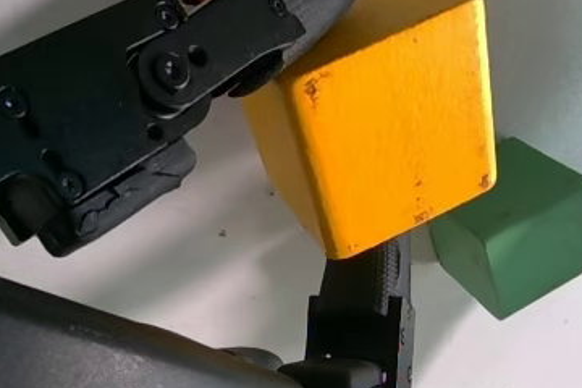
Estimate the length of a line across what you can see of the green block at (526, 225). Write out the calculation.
True span ≈ 6.2 cm
Opposite edges: (472, 295), (571, 169)
Apparent span = √((571 − 472)² + (295 − 169)²) = 160 px
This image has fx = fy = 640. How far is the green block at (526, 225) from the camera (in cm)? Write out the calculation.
Distance from the camera = focal length × true span ÷ apparent span = 640 × 6.2 ÷ 160 = 24.8 cm
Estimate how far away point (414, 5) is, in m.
0.125
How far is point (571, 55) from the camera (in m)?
0.256
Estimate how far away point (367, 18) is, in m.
0.125
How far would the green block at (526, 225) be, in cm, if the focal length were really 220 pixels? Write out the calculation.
Distance from the camera = focal length × true span ÷ apparent span = 220 × 6.2 ÷ 160 = 8.5 cm
